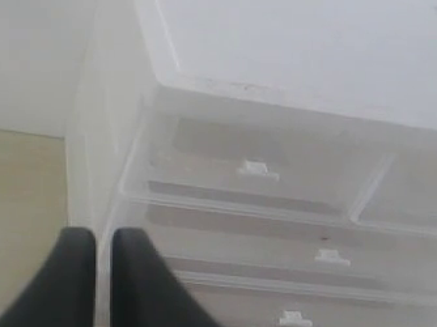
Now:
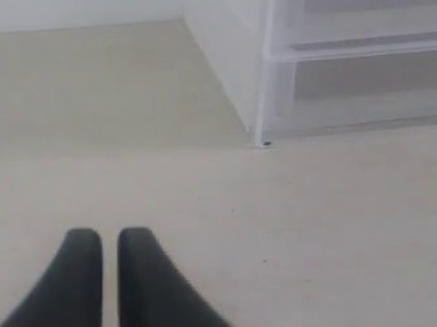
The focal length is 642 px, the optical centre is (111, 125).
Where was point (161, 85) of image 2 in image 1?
[17, 232]
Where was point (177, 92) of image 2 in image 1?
[29, 244]
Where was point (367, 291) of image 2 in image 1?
out of view
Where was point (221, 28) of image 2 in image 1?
[80, 199]
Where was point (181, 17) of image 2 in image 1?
[64, 142]
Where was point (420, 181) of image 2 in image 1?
out of view
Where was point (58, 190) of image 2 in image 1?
out of view
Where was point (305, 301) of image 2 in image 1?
out of view
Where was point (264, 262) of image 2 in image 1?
out of view
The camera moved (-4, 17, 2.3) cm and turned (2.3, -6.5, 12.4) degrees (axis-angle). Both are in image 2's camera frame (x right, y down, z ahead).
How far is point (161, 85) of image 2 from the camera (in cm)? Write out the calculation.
In image 1: (17, 232)
Lens distortion: small
With the camera's turn undone = (17, 232) rotated by (-2.3, 6.5, -12.4) degrees = (117, 267)
Parallax in y = 267 - 85 = 182 px
Pixels from centre = 267 - 125 = 142 px
Depth = (focal length × move down - pixels from centre × move ahead) / parallax = (642 × 17 - 142 × 2.3) / 182 = (10914 - 326.6) / 182 = 10587.4 / 182 = 58.2 cm
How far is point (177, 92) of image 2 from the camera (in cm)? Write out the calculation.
In image 1: (29, 244)
Lens distortion: small
With the camera's turn undone = (29, 244) rotated by (-2.3, 6.5, -12.4) degrees = (132, 277)
Parallax in y = 277 - 92 = 185 px
Pixels from centre = 277 - 125 = 152 px
Depth = (focal length × move down - pixels from centre × move ahead) / parallax = (642 × 17 - 152 × 2.3) / 185 = (10914 - 349.6) / 185 = 10564.4 / 185 = 57.1 cm
